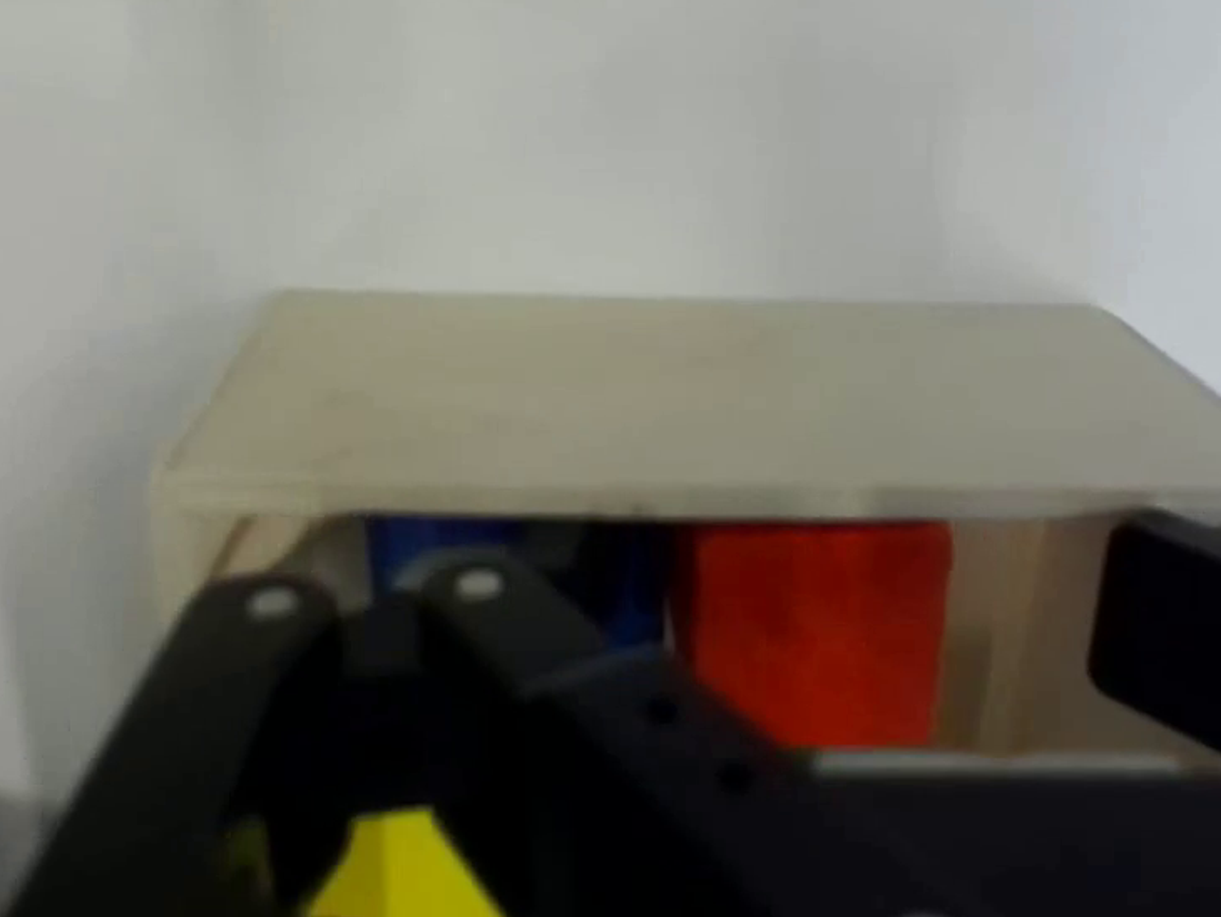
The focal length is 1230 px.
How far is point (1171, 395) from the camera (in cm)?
17.1
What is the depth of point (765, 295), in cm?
18.7
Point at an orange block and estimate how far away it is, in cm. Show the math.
Location: (810, 599)
Endpoints: (676, 635), (940, 635)
Apparent size = 940 - 676 = 264 px
Actual size ≈ 3.6 cm
Distance = focal length · actual size / apparent size = 1230 · 3.6 / 264 = 16.8 cm
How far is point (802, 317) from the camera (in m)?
0.184
